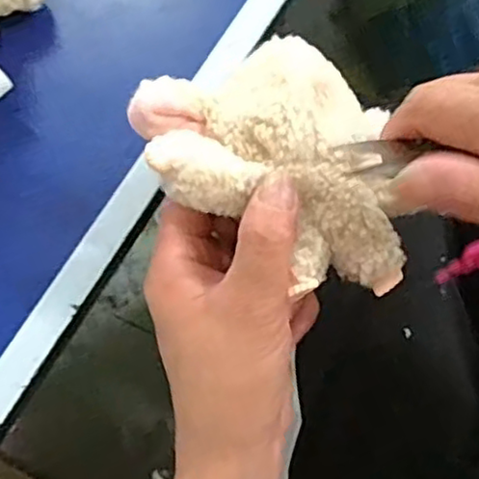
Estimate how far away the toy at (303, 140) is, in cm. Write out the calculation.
Endpoints: (141, 81), (401, 281)
Physical size ≈ 14.4 cm
Size in pixels = √((401 - 141)² + (281 - 81)²) = 328 px
Focal length ≈ 670 px
Distance from the camera = focal length × physical size / size in pixels = 670 × 14.4 / 328 = 29.4 cm
